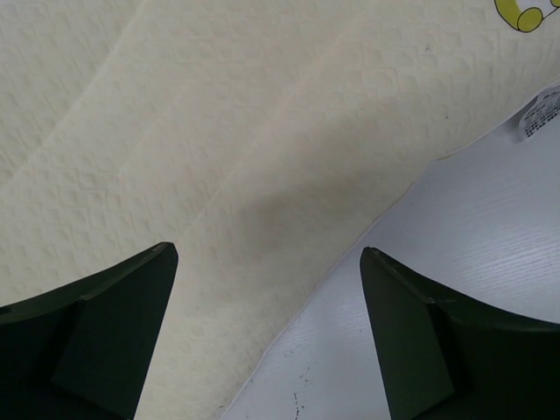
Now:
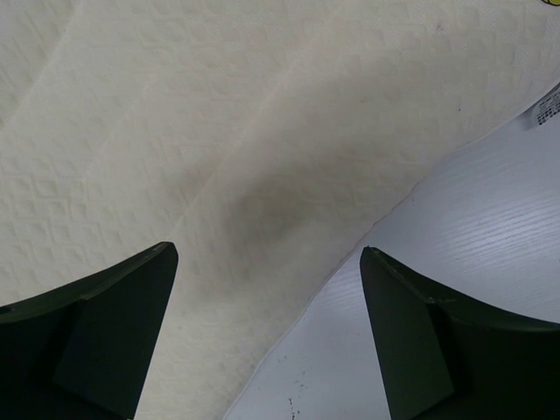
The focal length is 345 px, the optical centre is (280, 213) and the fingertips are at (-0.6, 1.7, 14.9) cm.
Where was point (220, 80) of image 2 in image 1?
[242, 90]
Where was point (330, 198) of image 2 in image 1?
[334, 192]
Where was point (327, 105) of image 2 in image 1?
[333, 112]
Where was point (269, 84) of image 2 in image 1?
[283, 94]
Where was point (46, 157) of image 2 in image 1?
[89, 154]
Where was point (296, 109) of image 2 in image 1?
[306, 115]
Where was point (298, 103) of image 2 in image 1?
[308, 110]
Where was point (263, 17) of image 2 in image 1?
[280, 39]
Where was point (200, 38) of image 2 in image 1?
[227, 56]
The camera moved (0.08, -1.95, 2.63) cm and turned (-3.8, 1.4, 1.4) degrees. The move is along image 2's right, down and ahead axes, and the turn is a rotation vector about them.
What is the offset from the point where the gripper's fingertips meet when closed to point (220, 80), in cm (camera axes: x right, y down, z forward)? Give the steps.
Same point in image 1: (242, 90)
Lens distortion: small
With the camera's turn undone = (242, 90) rotated by (3.8, -1.4, -1.4) degrees = (229, 64)
Parallax in y = 64 - 80 = -16 px
Pixels from centre = 64 - 213 = -149 px
Depth = (focal length * move down - pixels from centre * move ahead) / parallax = (345 * (-1.95) - (-149) * 2.63) / (-16) = (-672.75 - (-391.87)) / (-16) = -280.88 / (-16) = 17.6 cm
Right of the camera = (x - centre x) * depth / focal length = (220 - 280) * 17.6 / 345 = -3.1 cm
Down from the camera = (y - centre y) * depth / focal length = (80 - 213) * 17.6 / 345 = -6.8 cm
Offset = (right, down, depth) - fingertips = (-3.1, -6.8, 17.6) - (-0.6, 1.7, 14.9) = (-2.5, -8.5, 2.7) cm
Between the fingers? no
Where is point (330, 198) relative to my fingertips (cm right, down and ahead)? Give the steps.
Same point in image 1: (334, 192)
Lens distortion: small
With the camera's turn undone = (334, 192) rotated by (3.8, -1.4, -1.4) degrees = (325, 168)
Parallax in y = 168 - 198 = -30 px
Pixels from centre = 168 - 213 = -45 px
Depth = (focal length * move down - pixels from centre * move ahead) / parallax = (345 * (-1.95) - (-45) * 2.63) / (-30) = (-672.75 - (-118.35)) / (-30) = -554.4 / (-30) = 18.5 cm
Right of the camera = (x - centre x) * depth / focal length = (330 - 280) * 18.5 / 345 = 2.7 cm
Down from the camera = (y - centre y) * depth / focal length = (198 - 213) * 18.5 / 345 = -0.8 cm
Offset = (right, down, depth) - fingertips = (2.7, -0.8, 18.5) - (-0.6, 1.7, 14.9) = (3.3, -2.5, 3.6) cm
Between the fingers? no
